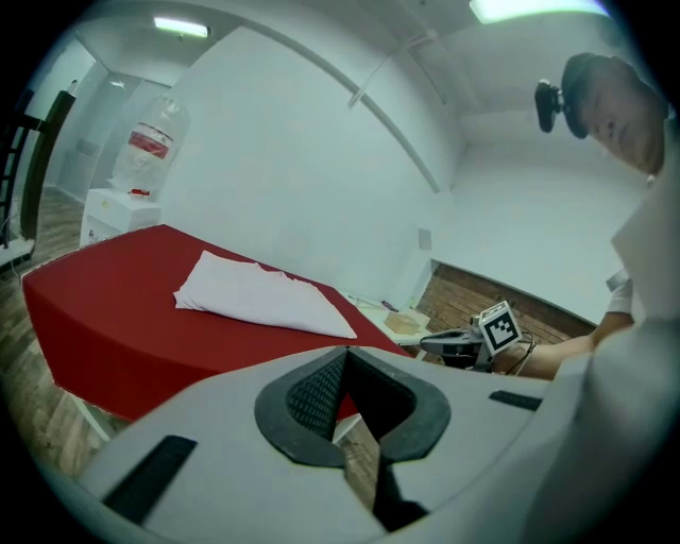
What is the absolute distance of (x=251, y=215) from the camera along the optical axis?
0.80m

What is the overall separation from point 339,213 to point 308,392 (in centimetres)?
109.5

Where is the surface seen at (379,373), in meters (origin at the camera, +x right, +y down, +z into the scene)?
(0.018, 0.053, 0.073)

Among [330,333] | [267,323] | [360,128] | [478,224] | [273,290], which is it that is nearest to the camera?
[267,323]

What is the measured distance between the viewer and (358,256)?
4.142 ft

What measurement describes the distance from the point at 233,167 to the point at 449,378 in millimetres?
1061

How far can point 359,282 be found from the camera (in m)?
1.35

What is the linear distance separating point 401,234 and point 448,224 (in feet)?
1.91

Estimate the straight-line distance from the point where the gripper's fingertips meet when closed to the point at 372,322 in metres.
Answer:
0.81

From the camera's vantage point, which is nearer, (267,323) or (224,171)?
(267,323)

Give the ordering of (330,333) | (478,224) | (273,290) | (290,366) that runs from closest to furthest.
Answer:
(290,366)
(330,333)
(273,290)
(478,224)

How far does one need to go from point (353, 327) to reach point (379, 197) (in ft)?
3.29

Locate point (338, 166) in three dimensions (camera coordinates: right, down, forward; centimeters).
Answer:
(-3.5, -68.0, 95.2)

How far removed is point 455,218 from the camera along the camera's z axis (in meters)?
1.44

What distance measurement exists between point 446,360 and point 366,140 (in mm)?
1325

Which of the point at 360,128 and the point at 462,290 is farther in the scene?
the point at 462,290

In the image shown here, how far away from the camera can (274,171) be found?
0.78 m

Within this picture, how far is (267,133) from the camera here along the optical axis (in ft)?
2.24

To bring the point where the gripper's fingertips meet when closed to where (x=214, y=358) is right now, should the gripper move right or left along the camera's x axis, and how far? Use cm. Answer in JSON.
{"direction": "left", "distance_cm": 23.6}

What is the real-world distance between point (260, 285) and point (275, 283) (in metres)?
0.11

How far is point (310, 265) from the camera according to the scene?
107.9 centimetres

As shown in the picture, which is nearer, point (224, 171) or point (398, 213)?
point (224, 171)

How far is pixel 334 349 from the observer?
0.324 feet

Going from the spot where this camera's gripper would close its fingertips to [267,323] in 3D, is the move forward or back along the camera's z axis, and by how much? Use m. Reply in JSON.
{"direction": "forward", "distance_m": 0.283}

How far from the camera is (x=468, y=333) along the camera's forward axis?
27.8 cm

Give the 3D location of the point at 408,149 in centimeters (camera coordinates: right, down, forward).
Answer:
(56.2, -104.4, 114.7)

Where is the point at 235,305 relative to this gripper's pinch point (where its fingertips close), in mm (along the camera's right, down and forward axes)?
(-294, 42, 263)
